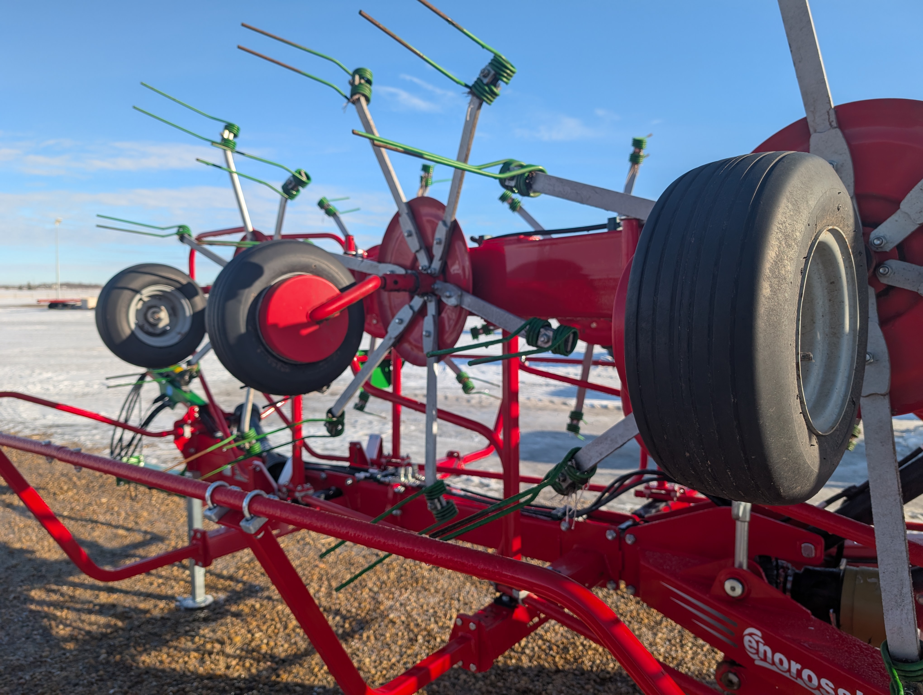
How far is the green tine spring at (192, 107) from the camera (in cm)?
267.4
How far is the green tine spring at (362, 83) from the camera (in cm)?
207.4
